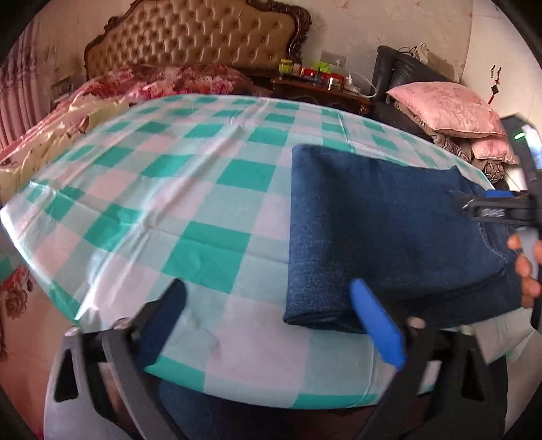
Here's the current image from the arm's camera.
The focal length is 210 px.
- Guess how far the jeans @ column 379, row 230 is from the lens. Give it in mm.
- Its depth is about 176 mm.
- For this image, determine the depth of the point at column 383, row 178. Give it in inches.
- Depth: 9.4 in.
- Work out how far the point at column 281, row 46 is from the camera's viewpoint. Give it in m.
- About 1.012 m from the camera.
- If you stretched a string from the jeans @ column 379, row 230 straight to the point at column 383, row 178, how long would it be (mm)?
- Close to 101 mm.
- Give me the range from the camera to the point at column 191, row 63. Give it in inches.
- Looks like 44.6 in.
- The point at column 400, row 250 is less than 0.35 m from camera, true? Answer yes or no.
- Yes.
